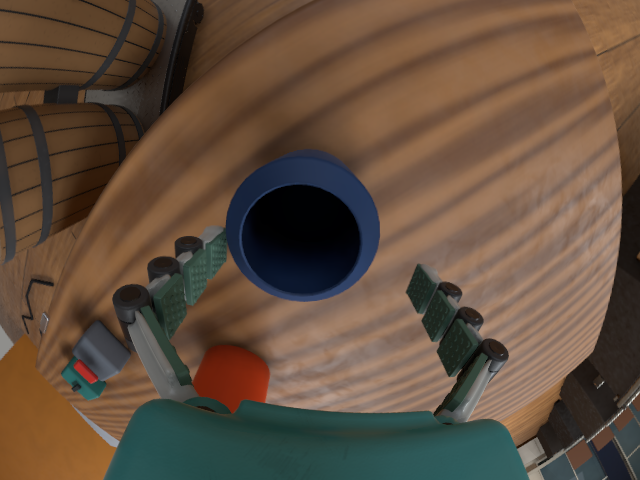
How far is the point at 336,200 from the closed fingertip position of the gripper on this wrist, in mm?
68

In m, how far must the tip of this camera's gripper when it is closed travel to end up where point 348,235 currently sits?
0.045

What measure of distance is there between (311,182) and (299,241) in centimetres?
11.0

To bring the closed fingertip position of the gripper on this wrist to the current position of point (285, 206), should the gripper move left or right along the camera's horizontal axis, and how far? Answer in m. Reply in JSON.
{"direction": "left", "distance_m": 0.029}

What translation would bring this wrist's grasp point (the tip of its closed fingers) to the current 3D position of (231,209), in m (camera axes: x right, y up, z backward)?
(-0.044, 0.028, 0.032)

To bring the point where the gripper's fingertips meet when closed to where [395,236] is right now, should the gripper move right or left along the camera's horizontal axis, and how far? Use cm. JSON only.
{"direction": "right", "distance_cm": 6.5}

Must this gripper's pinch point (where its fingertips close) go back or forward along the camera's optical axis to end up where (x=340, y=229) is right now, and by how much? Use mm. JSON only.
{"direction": "forward", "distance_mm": 59}

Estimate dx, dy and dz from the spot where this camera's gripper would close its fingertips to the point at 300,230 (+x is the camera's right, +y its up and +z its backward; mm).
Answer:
(-18, 21, -60)

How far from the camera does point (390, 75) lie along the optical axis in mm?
162

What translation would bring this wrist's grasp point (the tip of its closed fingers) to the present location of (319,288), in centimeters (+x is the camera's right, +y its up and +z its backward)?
(-0.2, -1.5, 0.2)

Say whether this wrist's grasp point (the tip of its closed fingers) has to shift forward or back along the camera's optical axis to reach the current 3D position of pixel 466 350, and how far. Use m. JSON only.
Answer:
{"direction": "back", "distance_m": 0.063}

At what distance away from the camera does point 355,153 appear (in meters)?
0.187

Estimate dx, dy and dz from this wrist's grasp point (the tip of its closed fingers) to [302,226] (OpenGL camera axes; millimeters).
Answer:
(-16, 25, -58)

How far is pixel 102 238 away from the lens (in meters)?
0.216

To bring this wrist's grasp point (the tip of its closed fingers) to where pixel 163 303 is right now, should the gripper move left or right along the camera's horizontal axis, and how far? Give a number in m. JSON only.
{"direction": "left", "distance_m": 0.058}

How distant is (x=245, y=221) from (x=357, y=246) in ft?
0.237

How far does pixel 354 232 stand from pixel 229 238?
0.089 metres

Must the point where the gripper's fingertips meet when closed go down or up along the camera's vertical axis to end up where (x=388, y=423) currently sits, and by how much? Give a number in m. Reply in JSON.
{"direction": "down", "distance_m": 0.025}

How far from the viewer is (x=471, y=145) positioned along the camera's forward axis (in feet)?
0.594

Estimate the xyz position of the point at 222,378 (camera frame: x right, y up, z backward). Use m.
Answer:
(-0.101, -0.144, -0.221)
